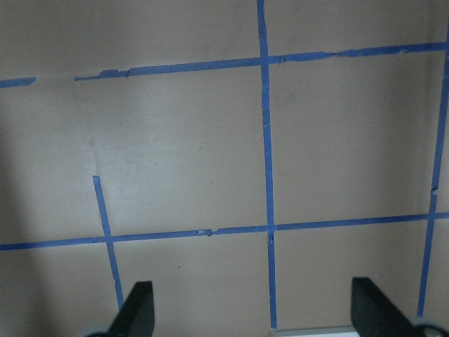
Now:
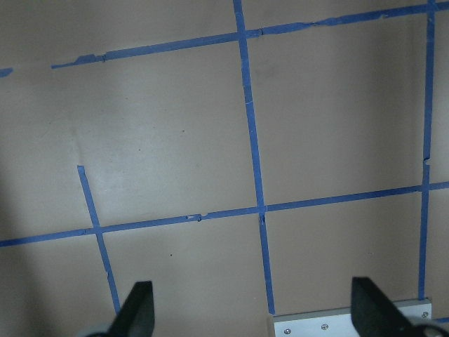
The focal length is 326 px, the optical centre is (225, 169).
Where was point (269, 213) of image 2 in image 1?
[278, 232]
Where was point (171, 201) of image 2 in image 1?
[183, 215]
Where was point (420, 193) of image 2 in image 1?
[426, 221]
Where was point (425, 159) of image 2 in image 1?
[433, 189]
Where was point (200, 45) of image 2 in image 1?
[223, 67]
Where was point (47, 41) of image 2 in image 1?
[72, 53]
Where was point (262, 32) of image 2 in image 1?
[285, 58]
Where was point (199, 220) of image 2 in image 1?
[209, 235]
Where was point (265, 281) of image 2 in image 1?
[269, 297]
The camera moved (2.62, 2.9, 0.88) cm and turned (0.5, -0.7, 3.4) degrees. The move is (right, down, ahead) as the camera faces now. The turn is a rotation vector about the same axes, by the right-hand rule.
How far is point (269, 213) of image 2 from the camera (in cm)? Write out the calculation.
In image 1: (278, 232)
Lens distortion: small
With the camera's turn undone = (278, 232) rotated by (-0.5, 0.7, -3.4) degrees = (286, 232)
Disparity in y = 232 - 213 = 19 px
Pixels from centre = 232 - 169 = 63 px
Depth = (focal length * move down - pixels from centre * move ahead) / disparity = (326 * 2.9 - 63 * 0.88) / 19 = (945.4 - 55.44) / 19 = 889.96 / 19 = 46.8 cm
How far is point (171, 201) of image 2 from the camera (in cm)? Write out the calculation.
In image 1: (183, 215)
Lens distortion: small
With the camera's turn undone = (183, 215) rotated by (-0.5, 0.7, -3.4) degrees = (190, 220)
Disparity in x = 190 - 171 = 19 px
Pixels from centre = 190 - 225 = -35 px
Depth = (focal length * move right - pixels from centre * move ahead) / disparity = (326 * 2.62 - (-35) * 0.88) / 19 = (854.12 - (-30.8)) / 19 = 884.92 / 19 = 46.6 cm
